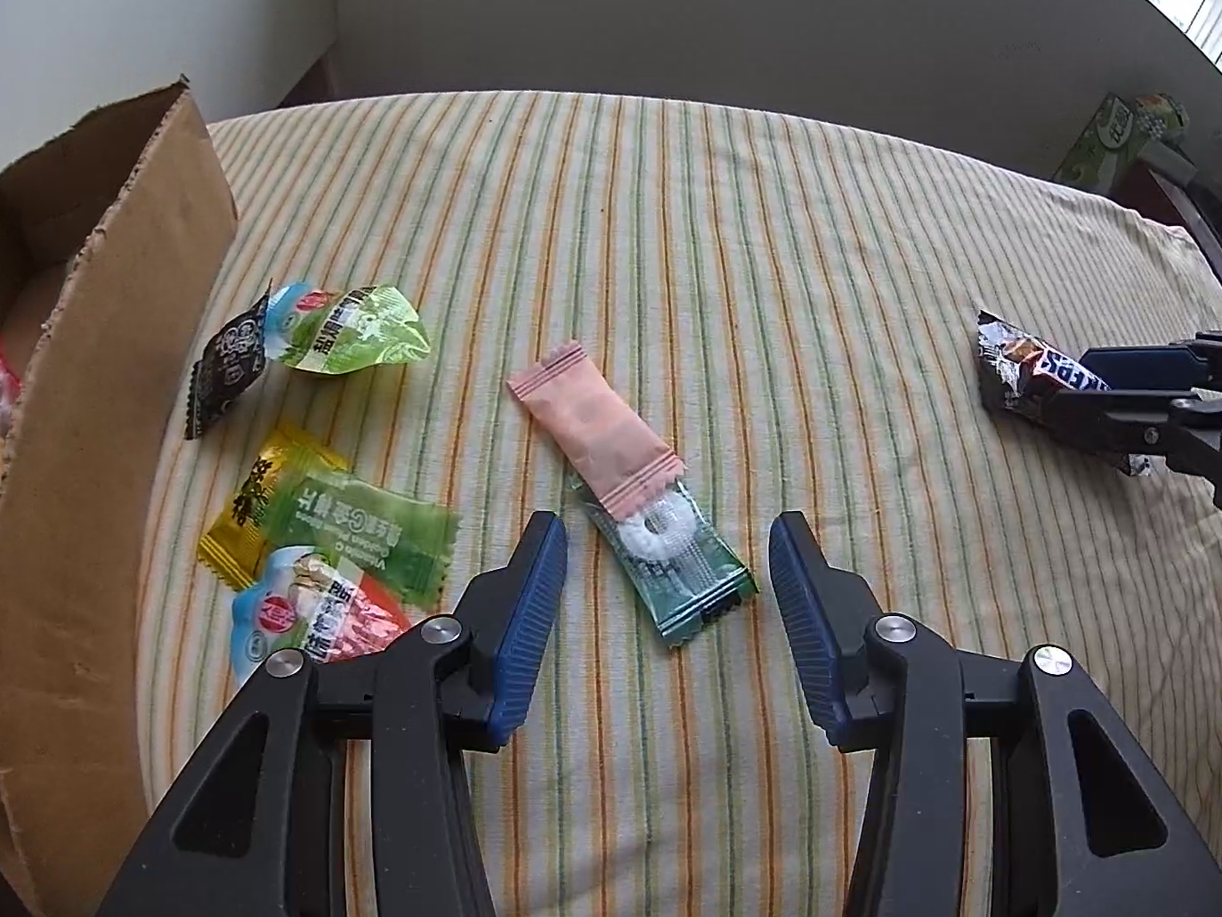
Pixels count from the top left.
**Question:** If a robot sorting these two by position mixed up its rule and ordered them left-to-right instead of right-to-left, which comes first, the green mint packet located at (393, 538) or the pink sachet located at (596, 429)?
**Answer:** the green mint packet

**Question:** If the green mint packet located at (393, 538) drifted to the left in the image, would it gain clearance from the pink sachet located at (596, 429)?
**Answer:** yes

